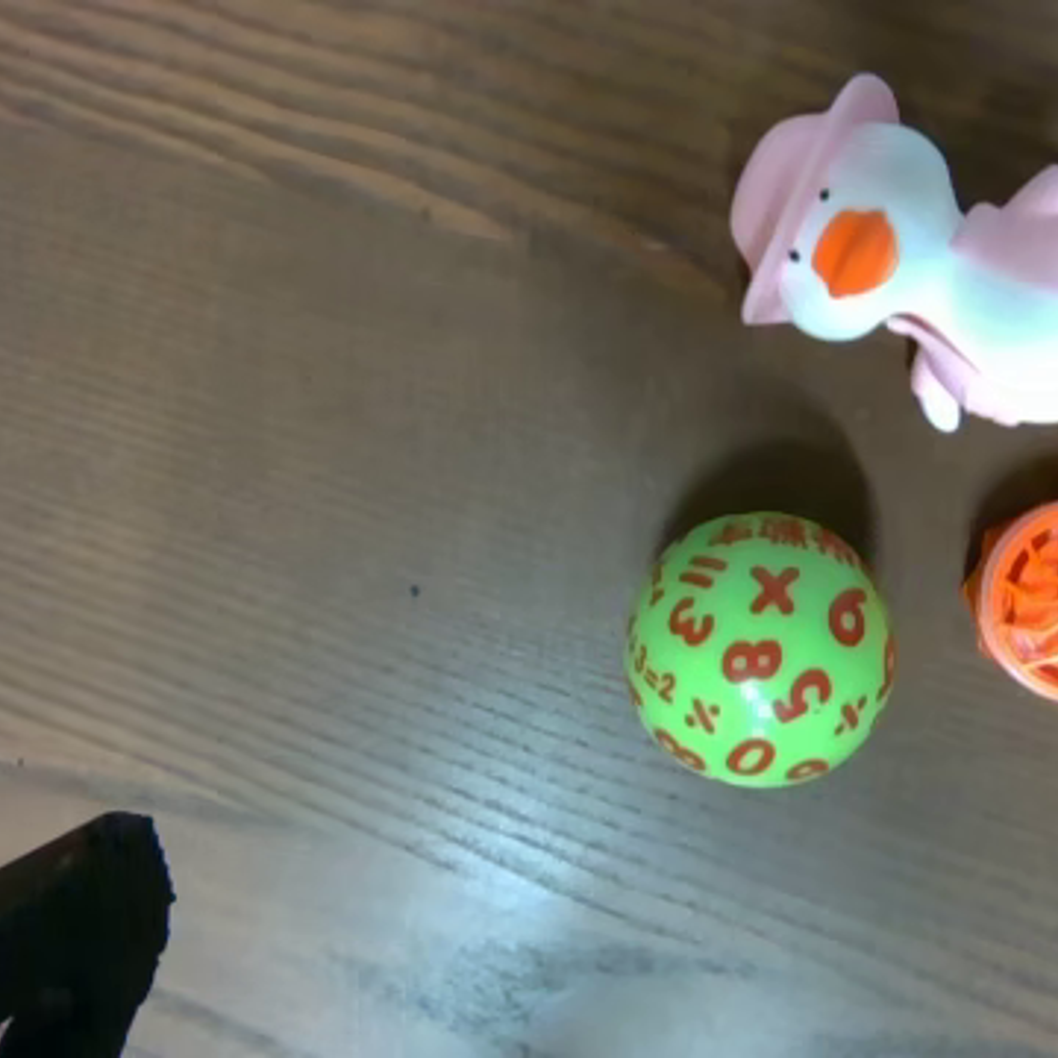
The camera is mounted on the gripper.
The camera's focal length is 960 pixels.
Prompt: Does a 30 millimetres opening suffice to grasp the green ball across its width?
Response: no

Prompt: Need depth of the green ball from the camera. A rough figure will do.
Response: Roughly 206 millimetres.

